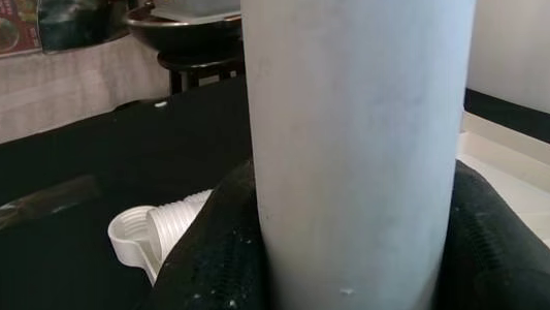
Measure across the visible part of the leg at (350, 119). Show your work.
Real size ~ 3.1 cm
Endpoints: (251, 119), (460, 119)
Size in pixels = 460 - 251 = 209 px
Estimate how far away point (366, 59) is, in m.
0.05
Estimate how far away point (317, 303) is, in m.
0.06
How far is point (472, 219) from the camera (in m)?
0.07
